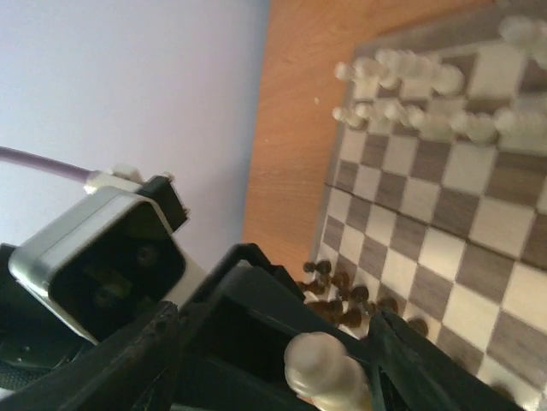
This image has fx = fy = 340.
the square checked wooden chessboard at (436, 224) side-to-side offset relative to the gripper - 109 millimeters right.
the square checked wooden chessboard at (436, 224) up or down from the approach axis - Down.
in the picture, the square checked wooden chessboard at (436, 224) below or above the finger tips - Above.
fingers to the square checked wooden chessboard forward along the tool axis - 129 millimeters.
